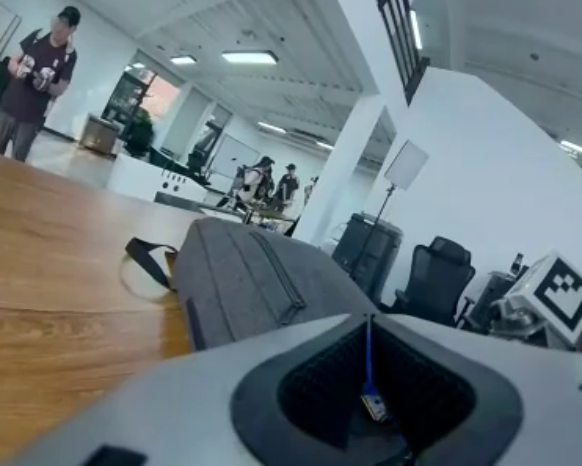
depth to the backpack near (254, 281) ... 29 cm
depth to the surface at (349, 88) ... 302 cm
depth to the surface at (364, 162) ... 478 cm
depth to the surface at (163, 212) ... 77 cm
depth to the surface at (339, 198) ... 259 cm
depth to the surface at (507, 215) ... 211 cm
